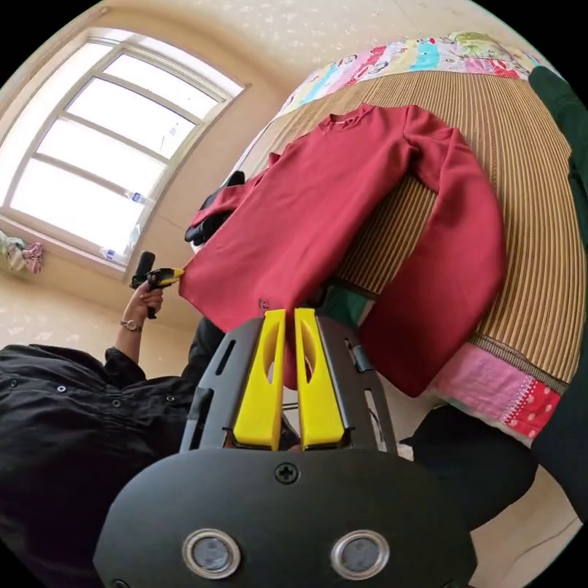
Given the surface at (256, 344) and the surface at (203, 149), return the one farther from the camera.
surface at (203, 149)
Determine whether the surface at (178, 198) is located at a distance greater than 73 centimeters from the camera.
yes
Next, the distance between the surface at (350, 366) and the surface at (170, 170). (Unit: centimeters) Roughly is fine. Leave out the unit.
193
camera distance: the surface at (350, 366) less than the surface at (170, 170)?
yes
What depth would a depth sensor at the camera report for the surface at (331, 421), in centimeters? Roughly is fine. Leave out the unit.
6
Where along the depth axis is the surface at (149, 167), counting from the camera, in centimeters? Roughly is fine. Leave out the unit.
128
